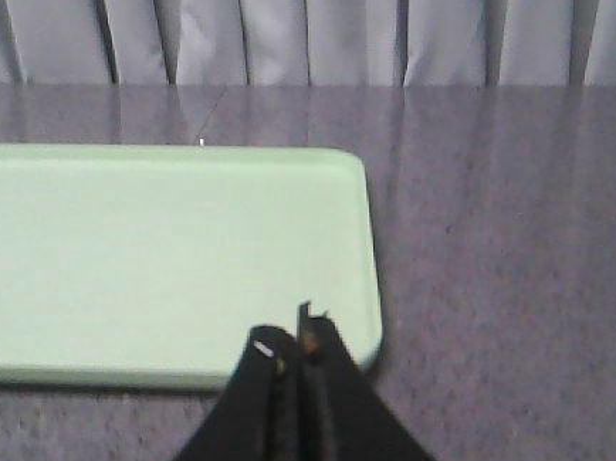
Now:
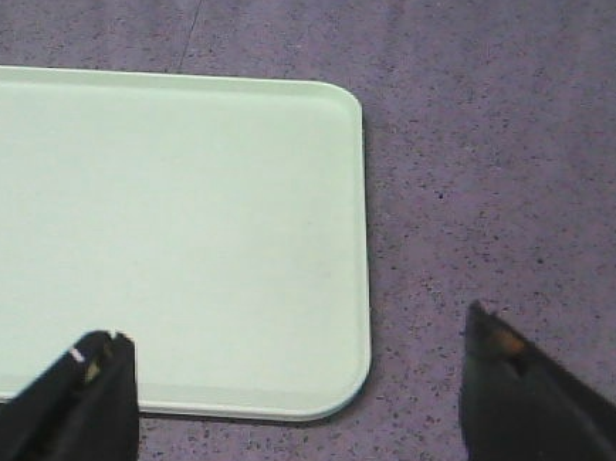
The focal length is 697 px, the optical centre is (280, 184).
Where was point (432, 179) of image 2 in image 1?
[437, 220]
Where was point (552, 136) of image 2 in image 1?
[555, 191]
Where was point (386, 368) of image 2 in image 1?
[402, 354]
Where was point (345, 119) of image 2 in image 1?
[349, 181]
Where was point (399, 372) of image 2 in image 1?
[416, 358]
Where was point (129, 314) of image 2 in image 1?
[126, 314]
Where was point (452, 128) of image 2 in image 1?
[454, 186]
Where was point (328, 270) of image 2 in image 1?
[335, 280]
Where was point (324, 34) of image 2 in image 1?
[326, 131]
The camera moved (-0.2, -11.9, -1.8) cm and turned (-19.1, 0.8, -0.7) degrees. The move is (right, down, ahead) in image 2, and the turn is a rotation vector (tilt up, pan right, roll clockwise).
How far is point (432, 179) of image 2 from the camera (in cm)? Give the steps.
In image 1: (437, 220)
Lens distortion: small
Corrected for the turn = (437, 220) rotated by (19.1, -0.8, 0.7) degrees = (434, -16)
Disparity in y = -16 − 179 = -195 px
Pixels from centre = -16 − 184 = -200 px
Depth = (focal length × move down − pixels from centre × move ahead) ÷ disparity = (697 × (-11.9) − (-200) × (-1.8)) ÷ (-195) = (-8294.3 − 360) ÷ (-195) = -8654.3 ÷ (-195) = 44.4 cm
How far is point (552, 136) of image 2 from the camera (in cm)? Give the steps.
In image 1: (555, 191)
Lens distortion: small
Corrected for the turn = (555, 191) rotated by (19.1, -0.8, 0.7) degrees = (559, -45)
Disparity in y = -45 − 136 = -181 px
Pixels from centre = -45 − 184 = -229 px
Depth = (focal length × move down − pixels from centre × move ahead) ÷ disparity = (697 × (-11.9) − (-229) × (-1.8)) ÷ (-181) = (-8294.3 − 412.2) ÷ (-181) = -8706.5 ÷ (-181) = 48.1 cm
